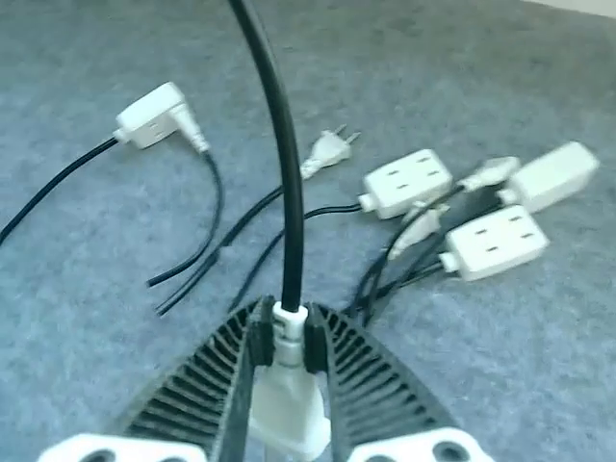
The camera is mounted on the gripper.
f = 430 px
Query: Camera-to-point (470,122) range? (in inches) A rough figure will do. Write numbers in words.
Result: Twelve inches
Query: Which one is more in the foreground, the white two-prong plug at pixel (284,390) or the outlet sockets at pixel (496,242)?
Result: The white two-prong plug
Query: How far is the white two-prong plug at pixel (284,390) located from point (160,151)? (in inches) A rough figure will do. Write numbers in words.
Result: Ten inches
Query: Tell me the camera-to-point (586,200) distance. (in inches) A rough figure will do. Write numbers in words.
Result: Eleven inches
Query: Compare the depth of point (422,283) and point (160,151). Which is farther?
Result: Point (160,151)
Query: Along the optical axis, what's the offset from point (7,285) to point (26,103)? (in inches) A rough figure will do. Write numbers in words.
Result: Three inches
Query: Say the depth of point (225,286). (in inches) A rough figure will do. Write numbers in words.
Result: Eleven inches
